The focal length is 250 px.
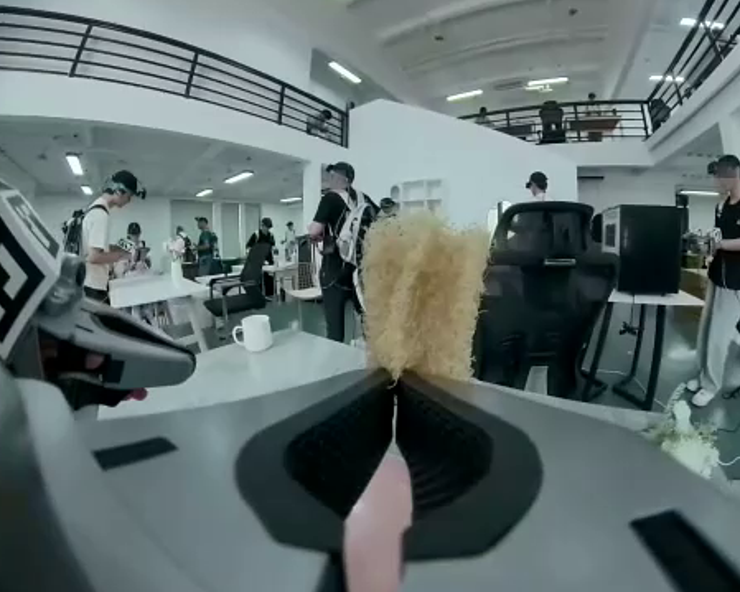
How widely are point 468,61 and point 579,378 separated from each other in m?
6.574

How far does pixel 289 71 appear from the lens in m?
3.010

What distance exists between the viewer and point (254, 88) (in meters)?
2.706

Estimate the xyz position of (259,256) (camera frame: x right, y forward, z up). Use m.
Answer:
(-1.042, 2.241, 0.345)

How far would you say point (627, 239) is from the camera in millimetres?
864

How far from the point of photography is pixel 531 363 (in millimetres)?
700

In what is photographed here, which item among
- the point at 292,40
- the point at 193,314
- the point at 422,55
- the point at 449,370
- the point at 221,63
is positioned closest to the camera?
the point at 449,370

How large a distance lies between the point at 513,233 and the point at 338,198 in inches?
50.33

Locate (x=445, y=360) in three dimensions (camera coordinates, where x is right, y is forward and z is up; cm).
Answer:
(3.3, 10.7, -2.9)

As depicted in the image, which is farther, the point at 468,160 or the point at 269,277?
the point at 269,277

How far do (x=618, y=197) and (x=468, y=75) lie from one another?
4.239 metres

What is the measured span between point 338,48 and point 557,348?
550.4 cm

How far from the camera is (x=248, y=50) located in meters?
2.437

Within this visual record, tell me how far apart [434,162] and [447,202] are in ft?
2.090

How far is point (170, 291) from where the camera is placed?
1268mm

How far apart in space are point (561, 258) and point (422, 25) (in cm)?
562.5

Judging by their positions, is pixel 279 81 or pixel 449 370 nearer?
pixel 449 370

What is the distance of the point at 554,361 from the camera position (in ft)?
2.260

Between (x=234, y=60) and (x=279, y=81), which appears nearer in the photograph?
(x=234, y=60)

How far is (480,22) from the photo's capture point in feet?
8.678

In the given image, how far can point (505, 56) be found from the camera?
3376 millimetres

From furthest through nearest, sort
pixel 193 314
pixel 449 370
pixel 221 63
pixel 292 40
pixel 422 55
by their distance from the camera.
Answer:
1. pixel 422 55
2. pixel 292 40
3. pixel 221 63
4. pixel 193 314
5. pixel 449 370

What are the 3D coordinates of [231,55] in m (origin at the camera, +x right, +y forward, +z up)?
(-2.122, 2.305, 3.264)
